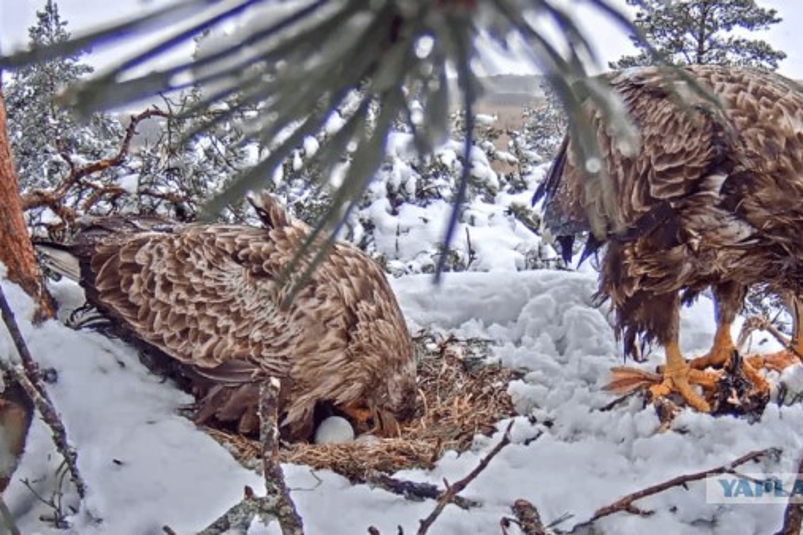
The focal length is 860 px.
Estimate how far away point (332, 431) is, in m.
3.416
